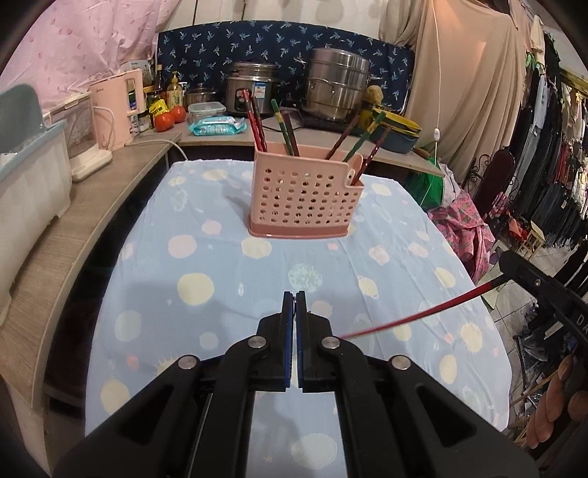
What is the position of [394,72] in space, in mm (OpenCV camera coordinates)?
(556, -918, 910)

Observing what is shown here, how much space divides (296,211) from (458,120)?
1.361 metres

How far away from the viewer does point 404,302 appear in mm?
324

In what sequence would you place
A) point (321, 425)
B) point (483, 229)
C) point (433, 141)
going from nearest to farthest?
1. point (321, 425)
2. point (483, 229)
3. point (433, 141)

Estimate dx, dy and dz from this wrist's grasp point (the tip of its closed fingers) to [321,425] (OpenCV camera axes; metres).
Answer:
(0.029, 0.169, 0.053)

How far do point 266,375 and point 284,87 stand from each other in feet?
4.343

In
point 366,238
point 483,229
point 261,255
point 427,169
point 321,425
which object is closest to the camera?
point 321,425

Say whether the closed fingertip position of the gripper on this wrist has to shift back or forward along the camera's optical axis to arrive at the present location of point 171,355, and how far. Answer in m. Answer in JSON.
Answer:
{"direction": "forward", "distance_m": 0.081}

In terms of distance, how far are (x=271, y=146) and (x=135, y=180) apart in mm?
314

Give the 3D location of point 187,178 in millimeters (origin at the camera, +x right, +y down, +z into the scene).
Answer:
(-252, -142, 477)

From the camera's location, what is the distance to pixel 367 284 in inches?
13.40

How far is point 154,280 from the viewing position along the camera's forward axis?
279mm

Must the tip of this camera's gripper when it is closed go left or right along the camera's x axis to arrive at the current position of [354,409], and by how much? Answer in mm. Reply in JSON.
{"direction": "right", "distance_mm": 16}

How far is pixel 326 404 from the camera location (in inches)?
8.01

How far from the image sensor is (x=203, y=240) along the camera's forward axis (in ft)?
1.144

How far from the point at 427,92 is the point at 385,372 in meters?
1.413

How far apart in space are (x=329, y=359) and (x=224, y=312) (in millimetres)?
229

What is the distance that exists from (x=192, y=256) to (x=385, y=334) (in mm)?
308

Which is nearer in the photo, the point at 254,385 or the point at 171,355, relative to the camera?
the point at 254,385

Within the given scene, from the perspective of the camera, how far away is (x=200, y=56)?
84.1 cm

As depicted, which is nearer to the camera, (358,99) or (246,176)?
(246,176)

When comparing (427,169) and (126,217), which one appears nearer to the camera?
(126,217)

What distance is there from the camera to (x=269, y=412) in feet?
0.622

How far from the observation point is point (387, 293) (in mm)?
332

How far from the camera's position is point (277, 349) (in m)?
0.079

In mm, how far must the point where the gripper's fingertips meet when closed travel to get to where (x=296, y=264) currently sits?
218

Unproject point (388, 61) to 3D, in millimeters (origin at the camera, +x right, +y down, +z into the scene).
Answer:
(522, -981, 887)
